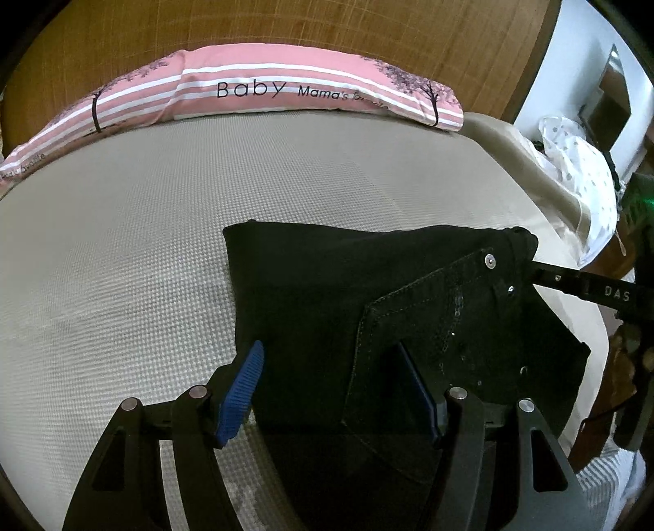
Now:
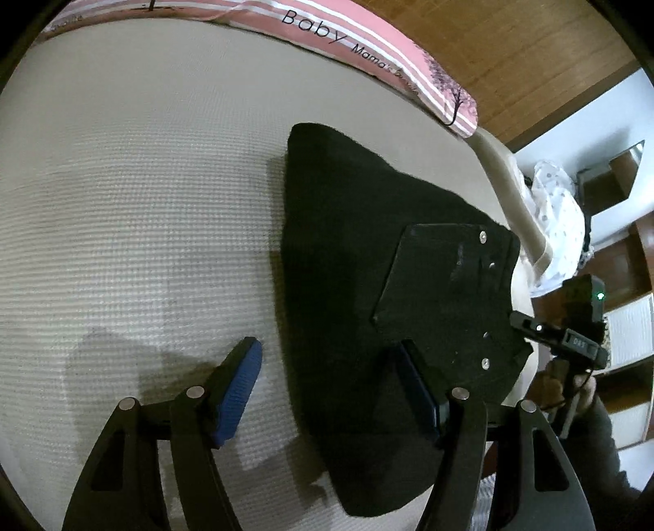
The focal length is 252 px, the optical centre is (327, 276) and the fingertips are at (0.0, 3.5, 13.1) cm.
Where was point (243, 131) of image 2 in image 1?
[194, 241]
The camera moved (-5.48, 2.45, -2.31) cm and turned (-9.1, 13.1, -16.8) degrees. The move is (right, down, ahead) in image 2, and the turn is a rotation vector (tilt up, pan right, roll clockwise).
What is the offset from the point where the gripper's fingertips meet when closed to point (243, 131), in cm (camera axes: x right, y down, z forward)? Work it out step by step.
Same point in image 1: (194, 241)
Lens distortion: large, but it has little effect on this depth
With the camera's turn undone = (194, 241) rotated by (9.1, -13.1, 16.8) degrees = (126, 134)
Shift in x = 126 - 243 = -117 px
Pixels from centre = 126 - 327 = -201 px
Depth = (focal length * move right - pixels from centre * move ahead) / shift = (252 * (-5.48) - (-201) * (-2.31)) / (-117) = (-1380.96 - 464.31) / (-117) = -1845.27 / (-117) = 15.8 cm
Right of the camera: about -6.3 cm
Down from the camera: about -10.8 cm
Offset = (right, down, depth) - fingertips = (-6.3, -10.8, 15.8) - (0.0, 3.5, 13.1) = (-6.3, -14.3, 2.7) cm
If I closed now, would that point be between the fingertips? no
